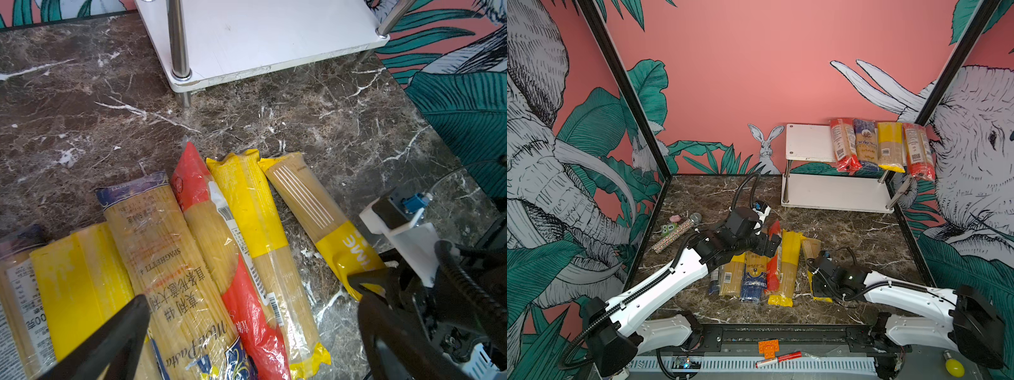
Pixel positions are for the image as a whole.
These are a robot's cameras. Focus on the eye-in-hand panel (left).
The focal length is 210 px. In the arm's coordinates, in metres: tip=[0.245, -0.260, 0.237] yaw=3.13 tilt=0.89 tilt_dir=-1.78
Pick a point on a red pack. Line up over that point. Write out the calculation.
Red pack: pixel (190, 177)
Where the gripper would land: (215, 291)
Offset right in the picture ≈ -0.040 m
Offset up in the picture ≈ 0.125 m
Picture right, in the arm's axes = (cos(yaw), sin(yaw)) = (cos(3.13), sin(3.13)) = (-1.000, 0.012)
Picture up, in the arm's axes = (-sin(yaw), cos(yaw)) = (-0.012, -1.000)
Move = offset right * picture right + offset up * picture up = -0.040 * (-1.000, 0.012) + 0.125 * (-0.012, -1.000) = (0.038, -0.125) m
New position = tip + move = (0.245, -0.260) + (0.038, -0.125) = (0.283, -0.385) m
Distance to move = sqrt(0.038^2 + (-0.125)^2) = 0.131 m
Already lined up (within 0.02 m)? 0.131 >= 0.02, so no
